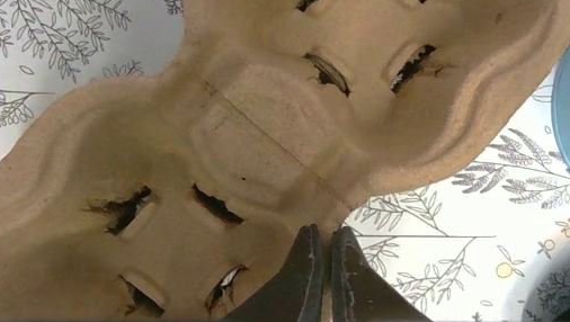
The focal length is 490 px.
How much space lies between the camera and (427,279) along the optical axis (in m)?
0.234

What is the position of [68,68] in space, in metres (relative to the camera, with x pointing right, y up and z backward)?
(-0.091, 0.039, -0.216)

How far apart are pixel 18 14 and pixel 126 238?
0.392 ft

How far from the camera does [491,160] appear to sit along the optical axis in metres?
0.232

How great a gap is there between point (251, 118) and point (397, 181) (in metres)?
0.046

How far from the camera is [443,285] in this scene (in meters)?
0.234

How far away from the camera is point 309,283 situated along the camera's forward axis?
0.099 metres

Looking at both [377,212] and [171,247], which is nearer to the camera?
[171,247]

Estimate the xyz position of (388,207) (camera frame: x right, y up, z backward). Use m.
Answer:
(0.050, -0.022, -0.230)

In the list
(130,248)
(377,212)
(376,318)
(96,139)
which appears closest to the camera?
(376,318)

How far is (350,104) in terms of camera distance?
16.1 cm

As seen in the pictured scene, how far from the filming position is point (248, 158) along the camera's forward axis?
0.145 metres

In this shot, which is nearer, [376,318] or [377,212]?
[376,318]

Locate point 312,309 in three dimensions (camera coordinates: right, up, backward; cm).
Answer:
(0.5, -2.7, -8.7)

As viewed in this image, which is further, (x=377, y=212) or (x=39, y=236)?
(x=377, y=212)

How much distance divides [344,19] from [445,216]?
11.4 cm

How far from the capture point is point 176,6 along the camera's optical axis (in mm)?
217

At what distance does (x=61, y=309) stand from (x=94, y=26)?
12.1 centimetres

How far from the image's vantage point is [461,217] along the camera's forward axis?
233 mm

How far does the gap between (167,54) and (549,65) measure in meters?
0.156

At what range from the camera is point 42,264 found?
145 mm

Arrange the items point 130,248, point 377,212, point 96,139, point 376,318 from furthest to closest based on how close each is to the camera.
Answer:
1. point 377,212
2. point 130,248
3. point 96,139
4. point 376,318

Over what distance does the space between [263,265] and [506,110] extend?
8.4 centimetres
